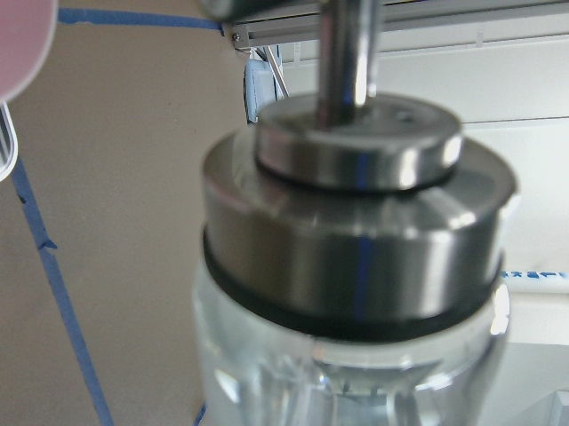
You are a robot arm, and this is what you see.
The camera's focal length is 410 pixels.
Of pixel [100, 319] and pixel [451, 19], the camera is closer to pixel [100, 319].
Pixel [126, 298] and pixel [43, 174] differ in depth, and the closer of them is pixel [43, 174].
The estimated depth of pixel [148, 205] from the camera is 35.7 cm.
Comparing pixel [125, 231] with pixel [72, 351], the object at greater depth is pixel [125, 231].
